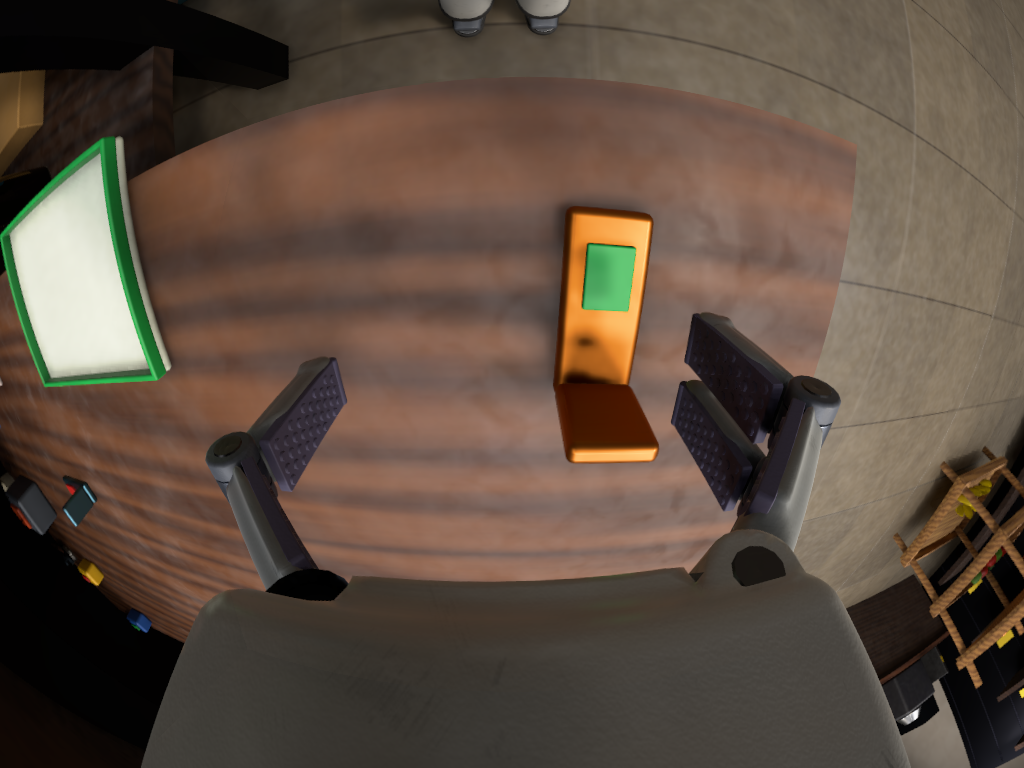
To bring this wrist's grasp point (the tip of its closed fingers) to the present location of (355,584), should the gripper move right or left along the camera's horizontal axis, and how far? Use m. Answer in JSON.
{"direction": "left", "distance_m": 0.020}

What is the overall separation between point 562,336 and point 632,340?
0.035 metres

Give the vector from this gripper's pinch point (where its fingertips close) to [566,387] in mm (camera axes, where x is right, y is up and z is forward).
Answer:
(26, -5, 57)

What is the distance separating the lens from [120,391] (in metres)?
0.211

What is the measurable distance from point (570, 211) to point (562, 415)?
89mm

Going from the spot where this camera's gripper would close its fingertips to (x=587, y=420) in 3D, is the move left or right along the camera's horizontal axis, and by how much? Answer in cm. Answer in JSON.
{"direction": "right", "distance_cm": 3.2}

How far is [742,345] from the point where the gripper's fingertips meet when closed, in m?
0.073

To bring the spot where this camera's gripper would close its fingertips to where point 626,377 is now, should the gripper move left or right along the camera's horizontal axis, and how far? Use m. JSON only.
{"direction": "right", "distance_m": 0.058}

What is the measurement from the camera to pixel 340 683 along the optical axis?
0.026 m

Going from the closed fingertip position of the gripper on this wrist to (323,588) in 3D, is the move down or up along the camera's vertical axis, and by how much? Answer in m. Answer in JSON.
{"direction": "down", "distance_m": 0.034}

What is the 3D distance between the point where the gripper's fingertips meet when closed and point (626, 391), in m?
0.079

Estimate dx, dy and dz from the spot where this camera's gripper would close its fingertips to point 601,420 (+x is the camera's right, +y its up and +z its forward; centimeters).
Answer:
(3.8, -1.9, 3.4)

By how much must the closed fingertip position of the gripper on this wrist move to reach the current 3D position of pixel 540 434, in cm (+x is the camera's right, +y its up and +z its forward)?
(1.6, -3.2, 9.4)

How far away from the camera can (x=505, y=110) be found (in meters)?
0.140

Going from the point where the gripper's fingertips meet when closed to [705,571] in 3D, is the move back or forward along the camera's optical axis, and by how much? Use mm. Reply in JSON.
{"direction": "back", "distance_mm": 91}

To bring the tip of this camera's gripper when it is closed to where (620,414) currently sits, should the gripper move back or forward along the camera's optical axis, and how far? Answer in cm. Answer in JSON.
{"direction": "forward", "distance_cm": 3.8}

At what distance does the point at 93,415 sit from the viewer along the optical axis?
225 millimetres

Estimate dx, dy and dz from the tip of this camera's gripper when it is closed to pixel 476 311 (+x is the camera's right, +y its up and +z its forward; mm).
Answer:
(-17, 32, 57)

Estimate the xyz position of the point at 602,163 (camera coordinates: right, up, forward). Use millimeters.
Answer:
(40, 97, 151)
